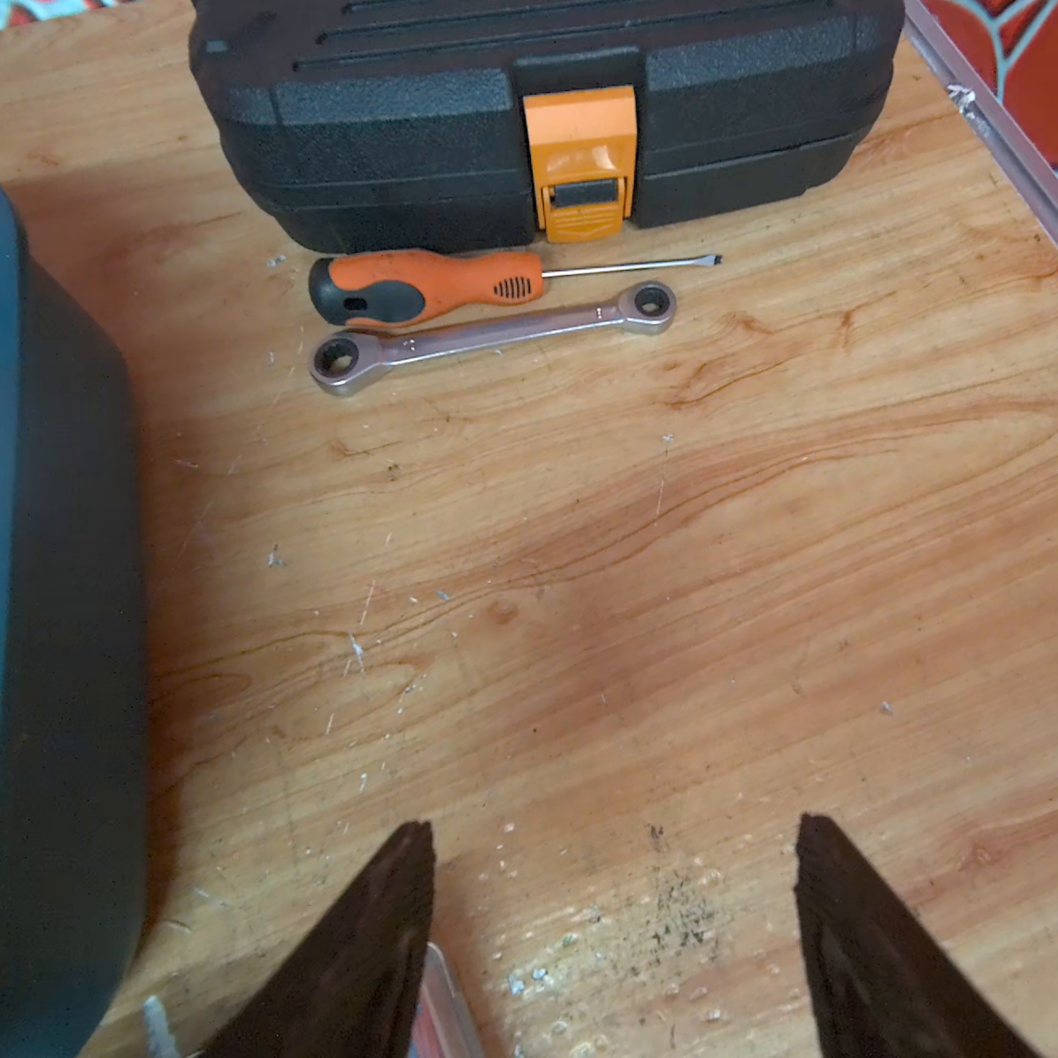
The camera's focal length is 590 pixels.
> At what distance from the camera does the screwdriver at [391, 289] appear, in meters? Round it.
0.21 meters
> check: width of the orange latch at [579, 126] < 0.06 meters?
Yes
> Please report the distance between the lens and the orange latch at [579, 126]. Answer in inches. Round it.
8 inches
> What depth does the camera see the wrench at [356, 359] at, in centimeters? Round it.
22 centimeters
